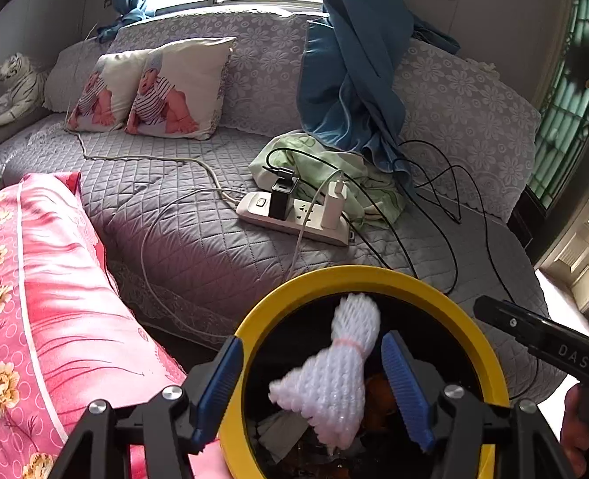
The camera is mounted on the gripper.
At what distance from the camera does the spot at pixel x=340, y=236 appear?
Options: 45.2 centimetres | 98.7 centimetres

45.2 centimetres

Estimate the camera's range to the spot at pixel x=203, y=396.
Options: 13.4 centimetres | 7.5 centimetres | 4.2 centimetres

7.5 centimetres

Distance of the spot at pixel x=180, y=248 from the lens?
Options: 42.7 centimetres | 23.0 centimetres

42.7 centimetres

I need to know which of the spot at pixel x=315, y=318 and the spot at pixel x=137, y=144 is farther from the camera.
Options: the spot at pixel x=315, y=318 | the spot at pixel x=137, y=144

the spot at pixel x=137, y=144

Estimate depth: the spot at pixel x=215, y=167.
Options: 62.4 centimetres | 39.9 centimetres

62.4 centimetres

